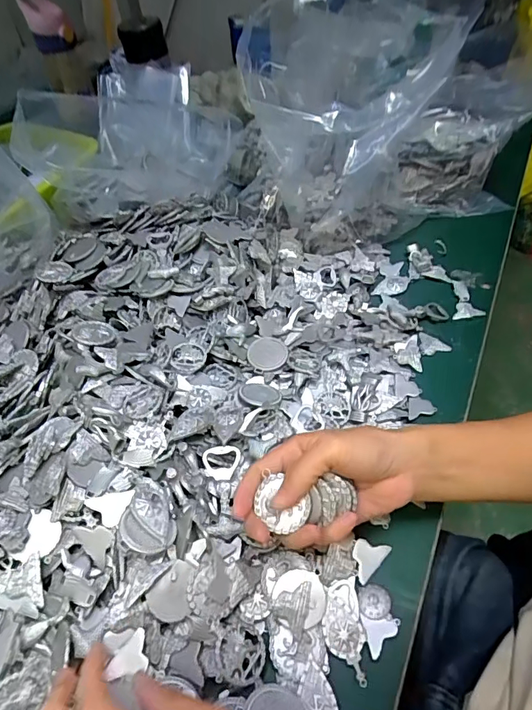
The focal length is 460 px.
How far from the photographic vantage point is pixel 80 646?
290mm

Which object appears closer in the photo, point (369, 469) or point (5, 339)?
point (369, 469)

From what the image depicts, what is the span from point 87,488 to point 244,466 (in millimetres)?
127

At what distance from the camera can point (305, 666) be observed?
30.4cm

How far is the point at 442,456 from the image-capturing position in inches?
12.56

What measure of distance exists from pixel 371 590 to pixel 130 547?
0.577 ft

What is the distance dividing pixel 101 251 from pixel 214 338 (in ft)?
0.566

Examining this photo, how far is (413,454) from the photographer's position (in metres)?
0.310

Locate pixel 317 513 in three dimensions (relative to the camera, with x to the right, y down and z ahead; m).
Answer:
(0.034, 0.106, 0.305)

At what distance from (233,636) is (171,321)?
0.289 meters

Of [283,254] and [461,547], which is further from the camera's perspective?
[283,254]

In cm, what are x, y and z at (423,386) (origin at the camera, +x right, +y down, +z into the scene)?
(15.4, 3.1, 44.8)

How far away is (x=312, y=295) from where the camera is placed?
0.523 meters

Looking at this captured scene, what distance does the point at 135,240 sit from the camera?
529 millimetres

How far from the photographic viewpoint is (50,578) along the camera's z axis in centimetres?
32.7

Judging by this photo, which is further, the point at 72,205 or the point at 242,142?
the point at 242,142

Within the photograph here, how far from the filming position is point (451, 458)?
321 mm

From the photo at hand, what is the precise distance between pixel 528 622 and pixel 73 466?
0.373 meters

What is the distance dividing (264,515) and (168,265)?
31.1cm

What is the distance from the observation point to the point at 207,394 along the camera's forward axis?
0.409 meters

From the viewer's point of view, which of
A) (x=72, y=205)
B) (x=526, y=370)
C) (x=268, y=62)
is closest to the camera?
(x=268, y=62)

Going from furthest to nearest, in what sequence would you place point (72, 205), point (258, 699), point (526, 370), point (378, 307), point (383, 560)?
1. point (526, 370)
2. point (72, 205)
3. point (378, 307)
4. point (383, 560)
5. point (258, 699)

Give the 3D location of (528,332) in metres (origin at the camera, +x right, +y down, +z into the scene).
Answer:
(0.806, -0.069, 1.403)
